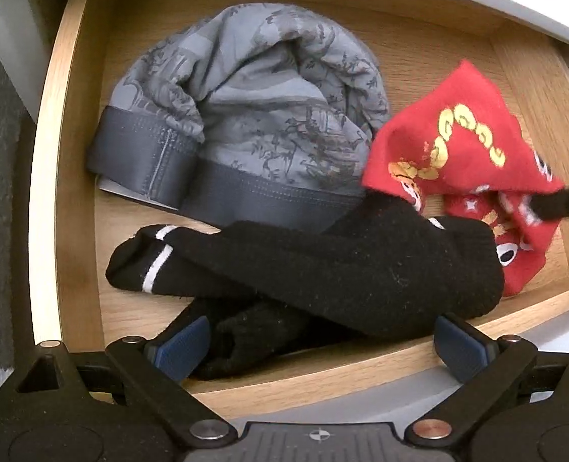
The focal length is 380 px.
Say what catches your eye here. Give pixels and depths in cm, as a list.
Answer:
- drawer (49, 191): 13.1 cm

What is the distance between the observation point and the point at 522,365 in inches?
3.04

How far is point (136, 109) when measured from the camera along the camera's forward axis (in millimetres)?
168

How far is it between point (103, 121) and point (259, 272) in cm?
10.9

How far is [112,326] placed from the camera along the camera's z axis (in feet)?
0.608

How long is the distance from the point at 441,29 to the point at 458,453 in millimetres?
350

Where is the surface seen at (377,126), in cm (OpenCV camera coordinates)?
(4.3, -5.0, 17.7)

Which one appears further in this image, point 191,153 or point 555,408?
point 191,153

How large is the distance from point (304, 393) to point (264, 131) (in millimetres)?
115

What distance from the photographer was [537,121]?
29.2 centimetres

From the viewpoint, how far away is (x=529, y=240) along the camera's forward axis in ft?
0.690

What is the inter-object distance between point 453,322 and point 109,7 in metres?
0.261

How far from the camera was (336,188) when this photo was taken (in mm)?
181

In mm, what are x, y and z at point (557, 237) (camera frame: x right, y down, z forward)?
(233, 4, 278)

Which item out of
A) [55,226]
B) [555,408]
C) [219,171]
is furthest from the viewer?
[219,171]

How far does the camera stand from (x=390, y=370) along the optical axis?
0.145 m

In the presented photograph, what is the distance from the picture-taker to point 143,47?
225mm

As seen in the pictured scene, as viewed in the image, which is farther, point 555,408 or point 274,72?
point 274,72
